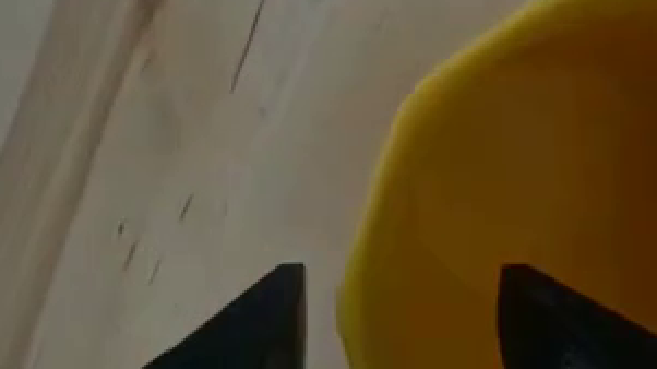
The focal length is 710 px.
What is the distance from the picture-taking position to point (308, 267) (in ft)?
0.61

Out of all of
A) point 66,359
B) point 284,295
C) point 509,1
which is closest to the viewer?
point 284,295

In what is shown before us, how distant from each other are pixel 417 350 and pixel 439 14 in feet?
0.32

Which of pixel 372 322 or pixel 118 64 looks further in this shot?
pixel 118 64

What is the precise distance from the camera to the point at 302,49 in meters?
0.18

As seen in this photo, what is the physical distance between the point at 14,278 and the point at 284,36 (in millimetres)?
99

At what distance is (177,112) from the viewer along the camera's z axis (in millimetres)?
183

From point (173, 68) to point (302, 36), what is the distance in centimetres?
3.4

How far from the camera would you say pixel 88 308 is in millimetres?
194

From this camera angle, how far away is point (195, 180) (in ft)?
0.61

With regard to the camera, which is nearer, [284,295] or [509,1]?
[284,295]

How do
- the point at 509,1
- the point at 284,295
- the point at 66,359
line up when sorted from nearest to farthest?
1. the point at 284,295
2. the point at 509,1
3. the point at 66,359

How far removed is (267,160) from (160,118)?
0.03m

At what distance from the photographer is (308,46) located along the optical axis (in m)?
0.18

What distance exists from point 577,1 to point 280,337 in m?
0.05

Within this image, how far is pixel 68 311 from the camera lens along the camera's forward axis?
0.20 metres

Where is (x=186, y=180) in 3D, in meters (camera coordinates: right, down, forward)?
(-0.037, -0.001, 0.186)

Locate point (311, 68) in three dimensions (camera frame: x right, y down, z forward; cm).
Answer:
(-0.4, -2.9, 17.9)

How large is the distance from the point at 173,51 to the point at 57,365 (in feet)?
0.30

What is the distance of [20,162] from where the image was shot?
189 millimetres

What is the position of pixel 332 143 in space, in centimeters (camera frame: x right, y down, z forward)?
(0.1, -1.1, 18.2)

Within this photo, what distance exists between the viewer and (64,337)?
196 mm

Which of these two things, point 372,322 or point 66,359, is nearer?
point 372,322
